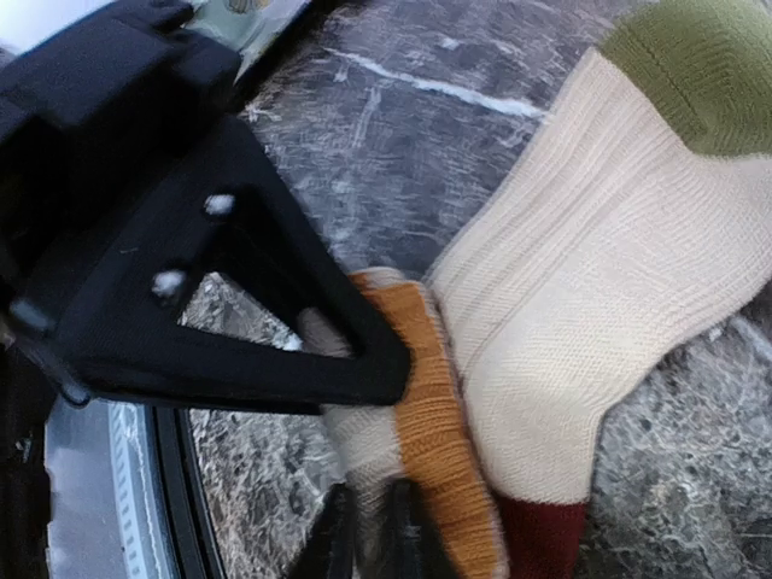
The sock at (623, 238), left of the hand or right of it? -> right
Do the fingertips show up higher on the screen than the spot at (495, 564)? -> yes
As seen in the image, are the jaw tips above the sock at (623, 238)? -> no
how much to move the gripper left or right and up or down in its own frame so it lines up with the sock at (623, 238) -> right: 6.0 centimetres, then up: 6.1 centimetres
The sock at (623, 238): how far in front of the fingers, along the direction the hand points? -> 2.3 centimetres
